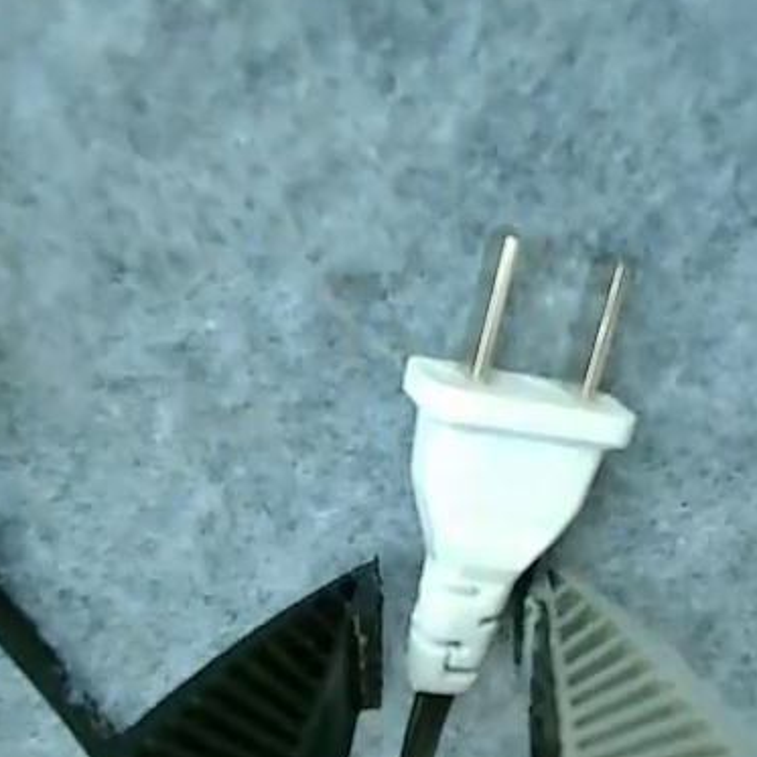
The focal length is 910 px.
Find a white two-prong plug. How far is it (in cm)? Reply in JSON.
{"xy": [506, 453], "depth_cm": 10.1}
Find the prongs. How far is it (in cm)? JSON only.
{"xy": [494, 299], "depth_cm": 10.0}
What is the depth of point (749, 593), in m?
0.123
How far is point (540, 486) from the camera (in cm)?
10.4
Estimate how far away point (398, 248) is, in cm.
9.7
